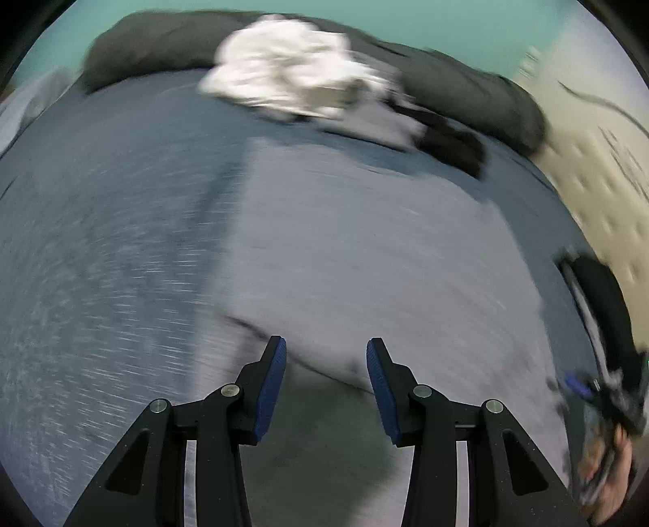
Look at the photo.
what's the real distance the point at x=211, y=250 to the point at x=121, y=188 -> About 18.0 centimetres, straight-line.
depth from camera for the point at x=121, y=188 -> Maybe 23.0 centimetres.
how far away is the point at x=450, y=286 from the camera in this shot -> Roughly 27.5 centimetres from the viewpoint.
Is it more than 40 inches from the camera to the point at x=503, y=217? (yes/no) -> No
